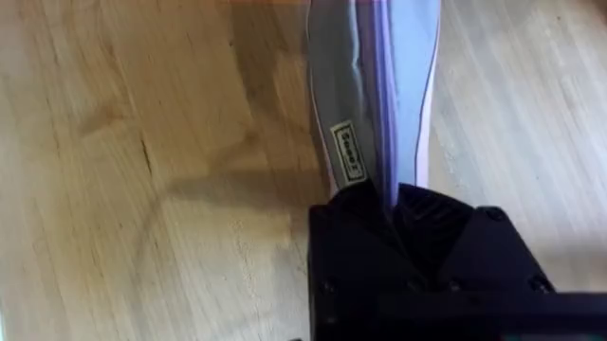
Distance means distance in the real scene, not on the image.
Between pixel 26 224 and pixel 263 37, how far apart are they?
0.24 m

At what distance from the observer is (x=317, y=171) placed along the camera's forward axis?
279 millimetres

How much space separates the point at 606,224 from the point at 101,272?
1.320ft

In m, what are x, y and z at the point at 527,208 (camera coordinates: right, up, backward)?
(0.182, -0.028, -0.277)

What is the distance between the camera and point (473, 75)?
0.29 m

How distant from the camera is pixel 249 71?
0.940 feet

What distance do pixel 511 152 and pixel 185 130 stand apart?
0.27m

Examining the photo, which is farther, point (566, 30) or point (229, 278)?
point (566, 30)

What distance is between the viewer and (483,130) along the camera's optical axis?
11.15 inches

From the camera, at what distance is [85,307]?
26.8cm

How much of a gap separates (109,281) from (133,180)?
0.08 metres

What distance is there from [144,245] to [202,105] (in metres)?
0.12

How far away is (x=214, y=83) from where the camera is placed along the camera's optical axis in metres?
0.28

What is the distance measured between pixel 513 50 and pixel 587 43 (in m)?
0.06

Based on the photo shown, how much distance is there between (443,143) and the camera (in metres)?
0.28

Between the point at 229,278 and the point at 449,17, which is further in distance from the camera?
the point at 449,17

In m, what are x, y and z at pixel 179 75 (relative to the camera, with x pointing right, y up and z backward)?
(-0.100, 0.082, -0.286)

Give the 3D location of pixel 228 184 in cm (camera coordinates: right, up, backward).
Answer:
(-5.8, -0.8, -27.7)

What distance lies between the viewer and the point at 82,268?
27.0cm

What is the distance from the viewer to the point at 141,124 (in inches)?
11.08
